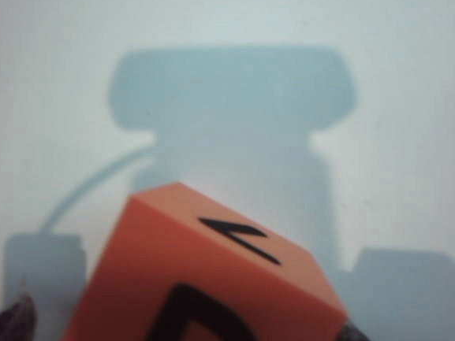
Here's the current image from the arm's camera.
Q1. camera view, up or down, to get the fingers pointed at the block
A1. up

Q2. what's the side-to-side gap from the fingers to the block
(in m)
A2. right by 0.006

